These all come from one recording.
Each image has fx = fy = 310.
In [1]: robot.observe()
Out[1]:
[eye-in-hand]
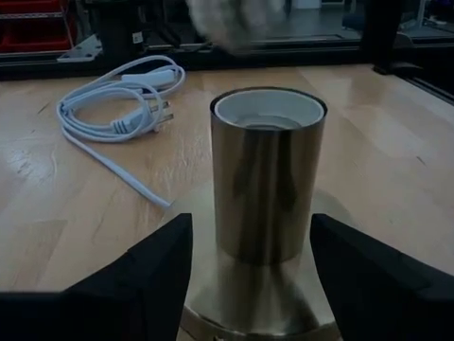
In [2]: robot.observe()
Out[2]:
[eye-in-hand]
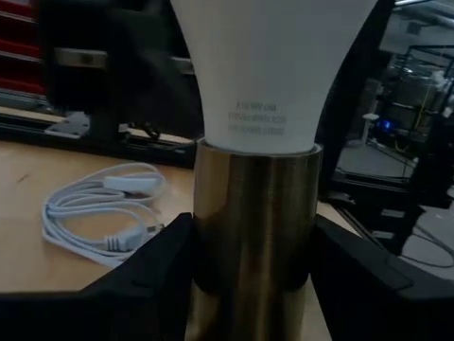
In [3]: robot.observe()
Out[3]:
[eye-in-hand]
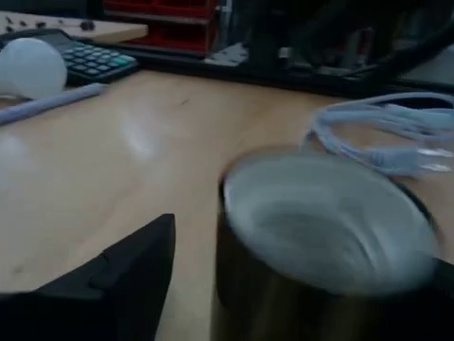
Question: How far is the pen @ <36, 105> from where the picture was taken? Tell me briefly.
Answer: I'd say 0.295 metres.

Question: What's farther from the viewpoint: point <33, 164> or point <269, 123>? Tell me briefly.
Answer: Point <269, 123> lies farther out.

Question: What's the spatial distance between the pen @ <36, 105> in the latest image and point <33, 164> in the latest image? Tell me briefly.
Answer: Just about 0.109 metres.

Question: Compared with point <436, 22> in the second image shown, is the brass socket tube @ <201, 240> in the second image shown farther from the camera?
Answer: no

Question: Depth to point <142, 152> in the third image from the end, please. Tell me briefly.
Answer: Looks like 0.237 metres.

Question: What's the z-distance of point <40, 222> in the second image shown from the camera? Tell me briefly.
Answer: About 0.279 metres from the camera.

